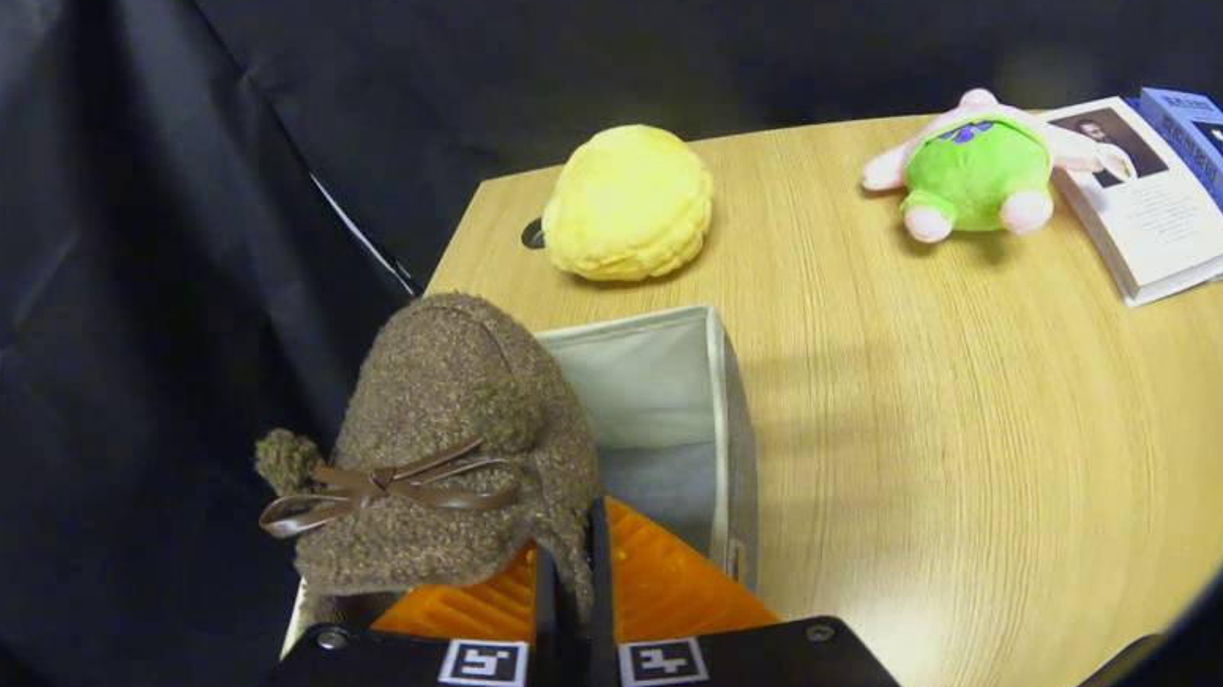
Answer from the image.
If a robot that mixes up left and right were told to grab the one on the right in this view, which of the thin brown bow at [411, 479] or the yellow plush toy at [628, 207] would it grab?

the thin brown bow

Suppose the thin brown bow at [411, 479] and the yellow plush toy at [628, 207] swapped positions. From the camera's view, which side of the yellow plush toy at [628, 207] would the thin brown bow at [411, 479] sit on, left or right?

right

